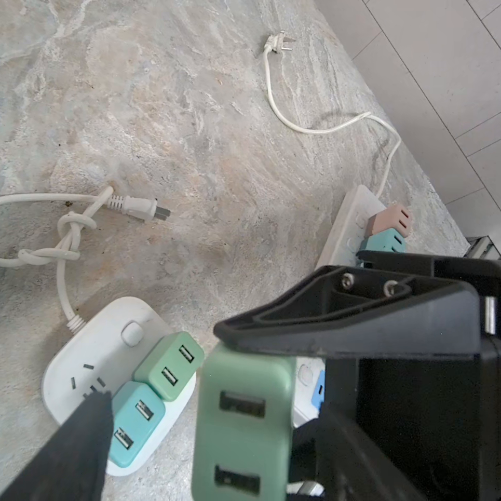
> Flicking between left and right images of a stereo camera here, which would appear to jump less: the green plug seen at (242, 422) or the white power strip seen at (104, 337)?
the white power strip
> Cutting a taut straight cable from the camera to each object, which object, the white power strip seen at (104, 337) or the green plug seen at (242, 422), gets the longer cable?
the white power strip
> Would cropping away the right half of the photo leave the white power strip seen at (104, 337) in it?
yes
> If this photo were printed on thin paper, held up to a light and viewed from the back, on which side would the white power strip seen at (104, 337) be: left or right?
right
